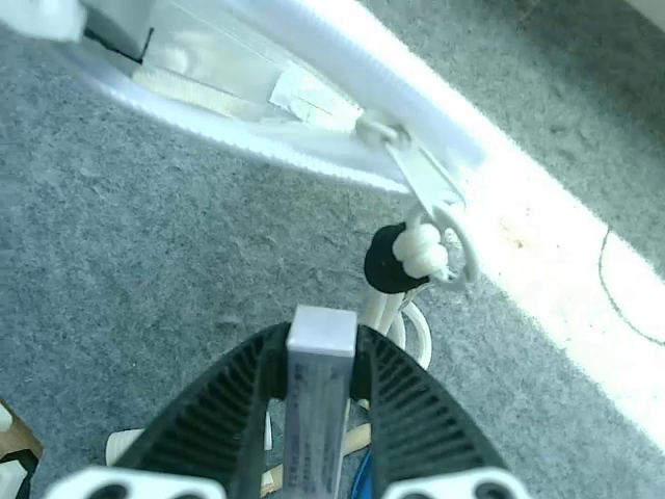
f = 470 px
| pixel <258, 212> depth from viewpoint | 0.295 meters |
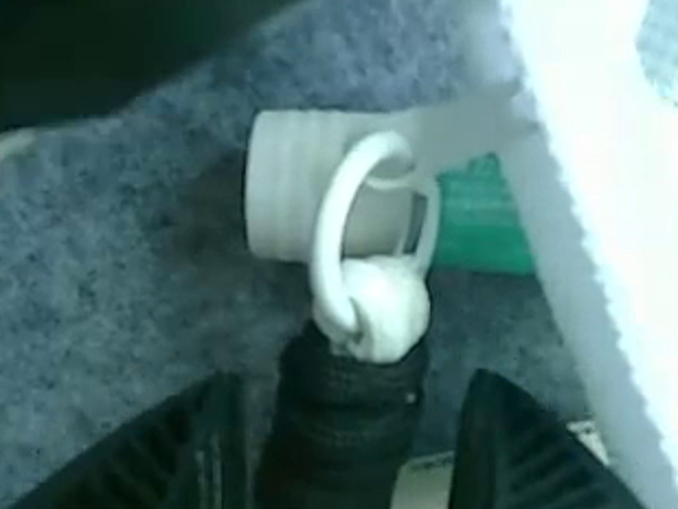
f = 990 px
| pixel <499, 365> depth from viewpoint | 0.138 meters |
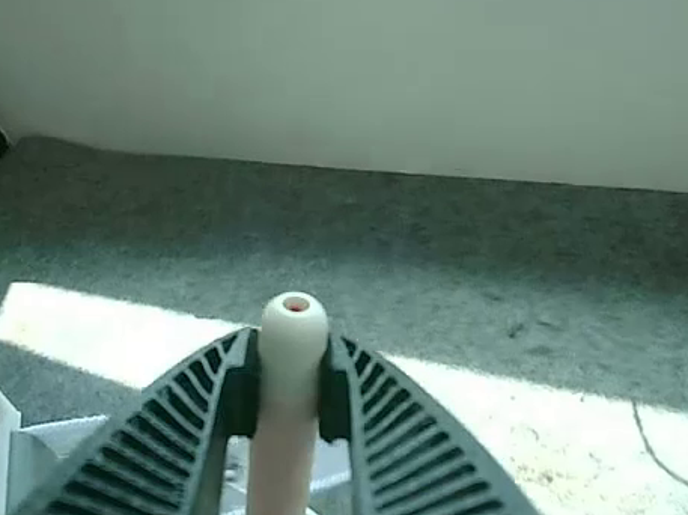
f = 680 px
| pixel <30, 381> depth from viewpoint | 0.507 meters |
